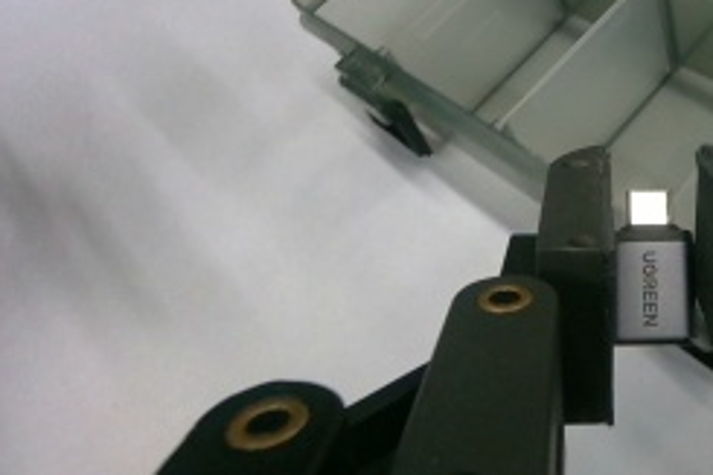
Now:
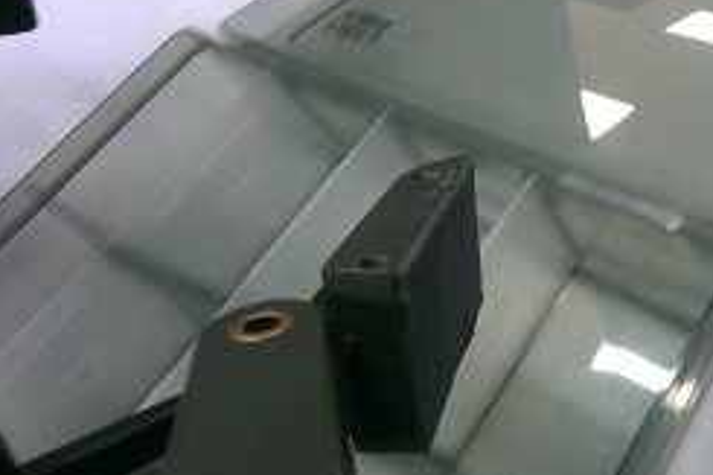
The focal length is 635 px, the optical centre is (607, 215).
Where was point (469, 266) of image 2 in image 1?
on the gripper
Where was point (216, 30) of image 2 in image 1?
out of view
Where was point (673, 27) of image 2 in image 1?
out of view
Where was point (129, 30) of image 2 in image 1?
out of view
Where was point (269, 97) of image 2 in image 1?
out of view
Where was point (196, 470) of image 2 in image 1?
on the gripper
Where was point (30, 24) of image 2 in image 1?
out of view
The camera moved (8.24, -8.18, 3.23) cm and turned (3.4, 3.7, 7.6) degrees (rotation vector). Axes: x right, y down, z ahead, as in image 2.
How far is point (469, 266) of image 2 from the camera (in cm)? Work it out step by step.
Same point in image 1: it moves with the camera, so can't triangulate
Depth ~ 9.2 cm
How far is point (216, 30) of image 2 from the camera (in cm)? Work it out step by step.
Same point in image 1: out of view, so can't triangulate
Depth ~ 27.4 cm
